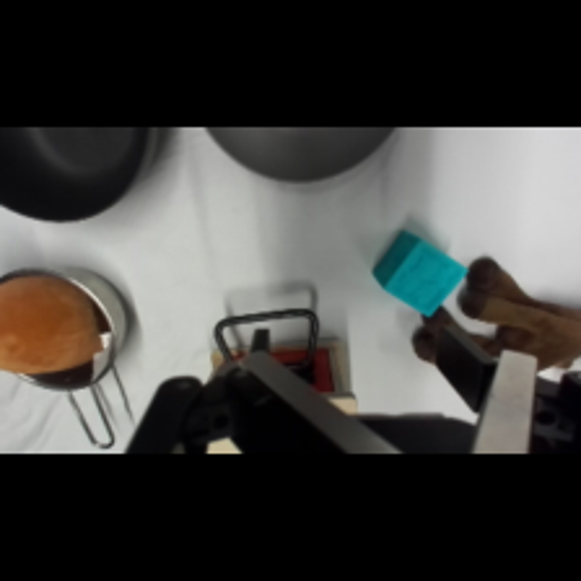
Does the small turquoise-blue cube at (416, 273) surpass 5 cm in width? yes
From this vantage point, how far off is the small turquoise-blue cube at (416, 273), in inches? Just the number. 11.2
